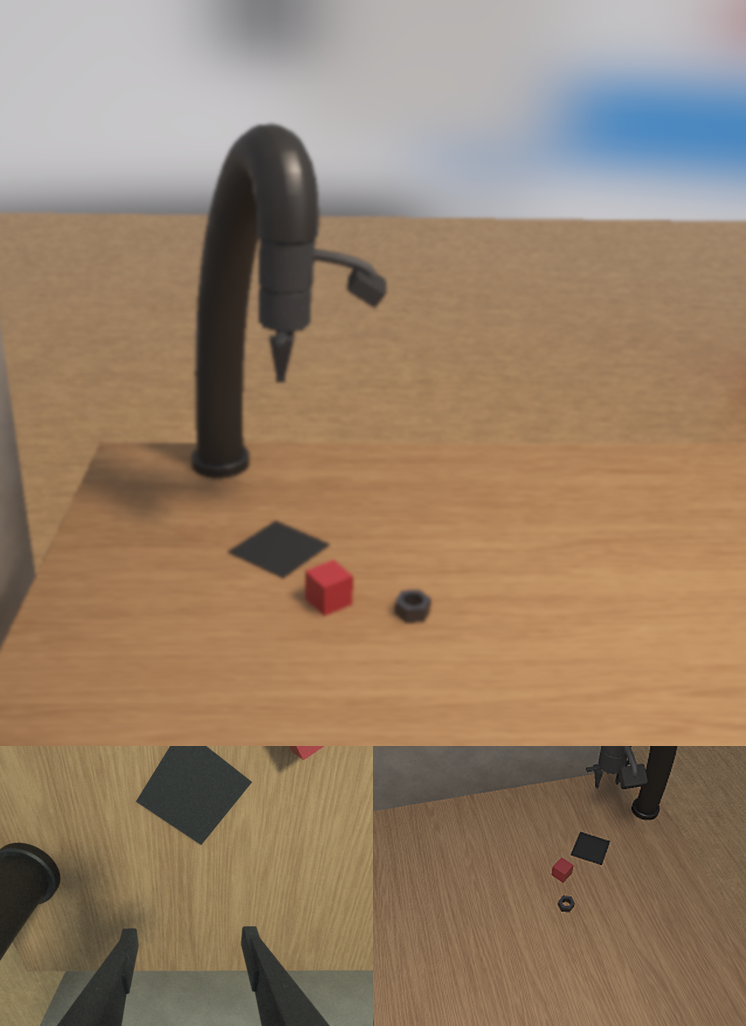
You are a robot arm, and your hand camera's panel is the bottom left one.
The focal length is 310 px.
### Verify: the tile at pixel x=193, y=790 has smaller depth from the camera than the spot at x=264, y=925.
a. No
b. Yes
b

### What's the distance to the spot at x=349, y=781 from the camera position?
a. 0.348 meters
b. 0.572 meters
a

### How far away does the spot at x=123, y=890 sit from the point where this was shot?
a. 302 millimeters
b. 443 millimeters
b

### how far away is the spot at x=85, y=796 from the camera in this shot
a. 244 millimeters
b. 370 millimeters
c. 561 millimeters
b

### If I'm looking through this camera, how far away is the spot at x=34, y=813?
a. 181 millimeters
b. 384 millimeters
b

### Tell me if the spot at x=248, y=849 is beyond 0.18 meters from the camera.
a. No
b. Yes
b

